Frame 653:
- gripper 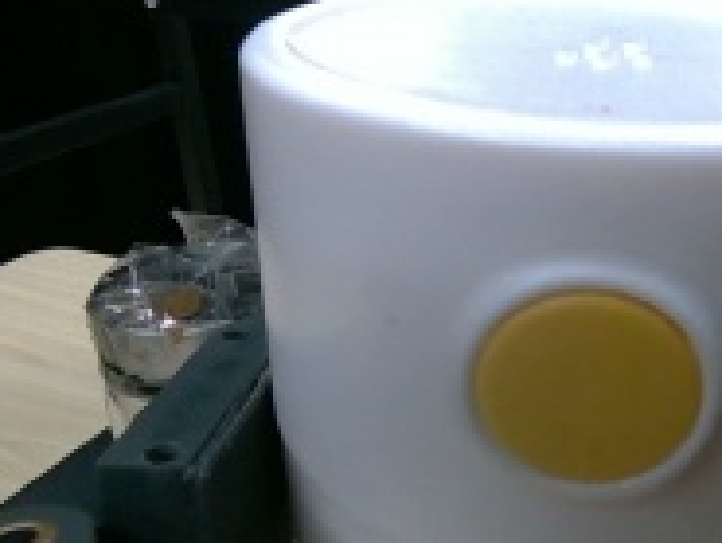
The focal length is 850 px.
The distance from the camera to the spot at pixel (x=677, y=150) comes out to 4 centimetres.
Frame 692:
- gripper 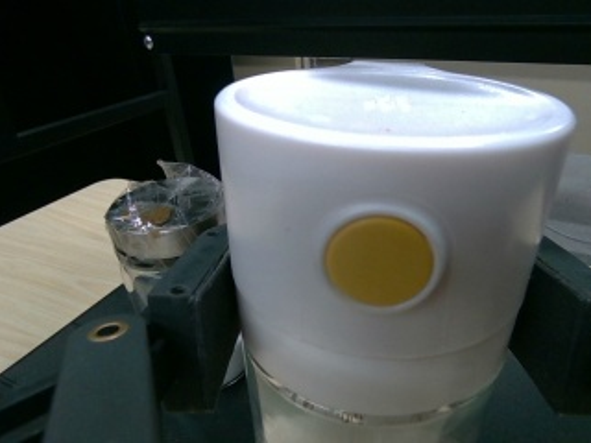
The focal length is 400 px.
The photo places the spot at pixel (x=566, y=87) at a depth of 117 centimetres.
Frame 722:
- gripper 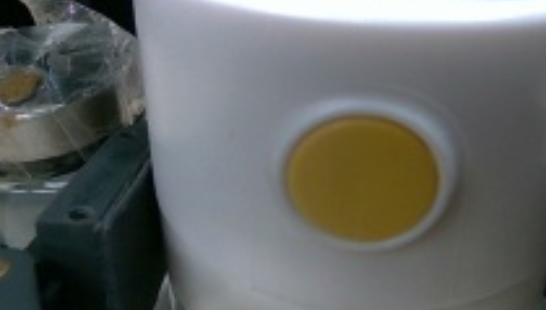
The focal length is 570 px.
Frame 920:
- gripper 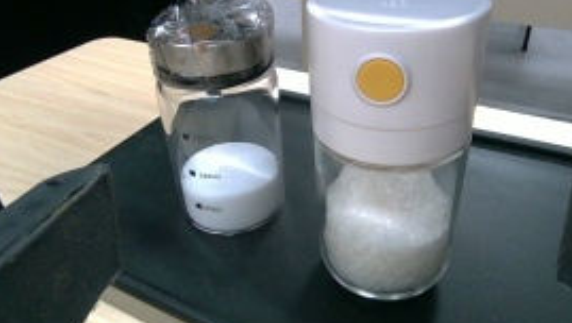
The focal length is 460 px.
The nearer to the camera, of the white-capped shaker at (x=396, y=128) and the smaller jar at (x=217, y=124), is the white-capped shaker.
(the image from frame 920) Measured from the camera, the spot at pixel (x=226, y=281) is 22 centimetres away.
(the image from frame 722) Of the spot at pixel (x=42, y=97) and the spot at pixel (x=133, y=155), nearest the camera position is the spot at pixel (x=133, y=155).
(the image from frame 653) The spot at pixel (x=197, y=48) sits 37 centimetres from the camera.
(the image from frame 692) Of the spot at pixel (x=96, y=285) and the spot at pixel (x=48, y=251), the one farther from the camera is the spot at pixel (x=48, y=251).
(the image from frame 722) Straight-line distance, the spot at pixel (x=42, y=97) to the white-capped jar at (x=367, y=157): 11 centimetres.
